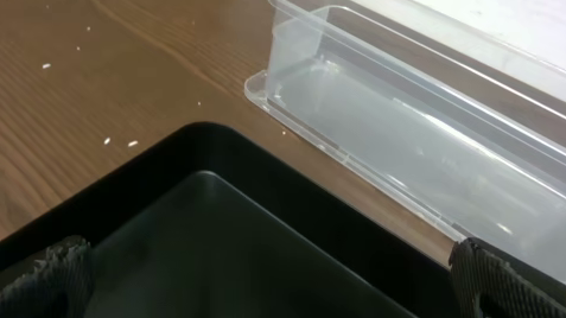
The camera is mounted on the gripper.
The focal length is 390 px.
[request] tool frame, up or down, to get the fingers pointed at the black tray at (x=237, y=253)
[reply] down
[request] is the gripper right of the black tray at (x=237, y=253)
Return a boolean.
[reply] true
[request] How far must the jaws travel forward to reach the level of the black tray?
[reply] roughly 11cm
